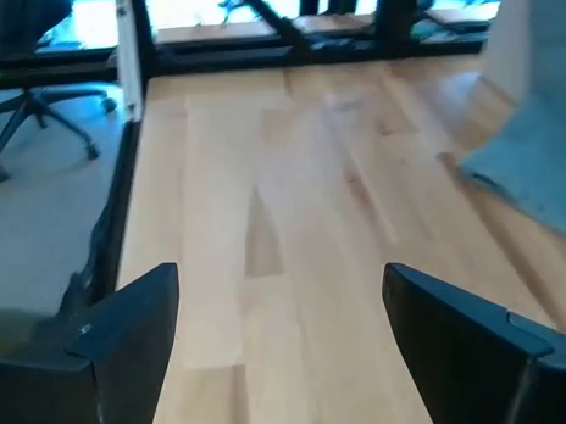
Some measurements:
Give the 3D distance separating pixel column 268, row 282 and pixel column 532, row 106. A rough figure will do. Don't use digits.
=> Three hundred thirty-two millimetres
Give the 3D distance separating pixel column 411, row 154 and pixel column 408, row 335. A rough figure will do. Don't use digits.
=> Three hundred seventy-two millimetres
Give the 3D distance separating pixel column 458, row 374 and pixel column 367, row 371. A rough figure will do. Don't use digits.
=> Two hundred four millimetres
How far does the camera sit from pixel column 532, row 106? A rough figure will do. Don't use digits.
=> Four hundred twenty-six millimetres
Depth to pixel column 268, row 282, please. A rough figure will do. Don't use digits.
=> Three hundred fifteen millimetres
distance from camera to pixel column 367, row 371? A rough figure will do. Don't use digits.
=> Two hundred sixty-eight millimetres
